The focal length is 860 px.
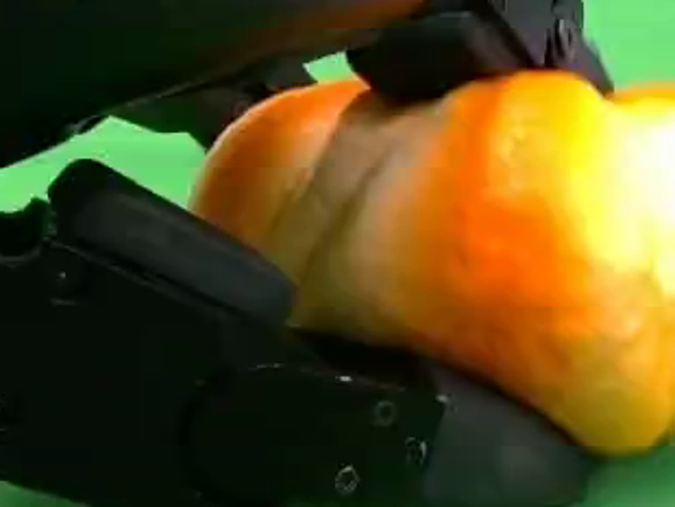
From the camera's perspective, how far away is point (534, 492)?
0.347 ft

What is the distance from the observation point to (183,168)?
0.820 feet

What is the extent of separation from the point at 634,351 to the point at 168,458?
0.177 ft

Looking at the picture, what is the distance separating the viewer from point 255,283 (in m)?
0.093

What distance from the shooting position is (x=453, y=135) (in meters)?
0.107

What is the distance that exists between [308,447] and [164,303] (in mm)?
22

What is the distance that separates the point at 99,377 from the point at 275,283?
0.066ft

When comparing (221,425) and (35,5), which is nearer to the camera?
(35,5)

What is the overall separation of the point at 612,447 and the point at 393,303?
0.035 metres

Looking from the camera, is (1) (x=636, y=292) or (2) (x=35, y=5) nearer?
(2) (x=35, y=5)

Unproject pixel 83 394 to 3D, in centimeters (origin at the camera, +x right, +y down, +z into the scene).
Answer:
(-2.4, 1.4, 8.6)

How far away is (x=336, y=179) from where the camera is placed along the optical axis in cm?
11.4

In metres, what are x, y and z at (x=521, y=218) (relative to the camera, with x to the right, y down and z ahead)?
(0.022, -0.004, 0.099)

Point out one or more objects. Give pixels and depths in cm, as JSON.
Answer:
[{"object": "roll", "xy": [549, 251], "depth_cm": 9.8}]

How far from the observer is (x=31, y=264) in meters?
0.082

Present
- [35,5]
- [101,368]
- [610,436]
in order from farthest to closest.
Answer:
[610,436] > [101,368] > [35,5]

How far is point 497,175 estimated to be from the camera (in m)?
0.102

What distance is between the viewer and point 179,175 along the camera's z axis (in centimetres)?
24.6
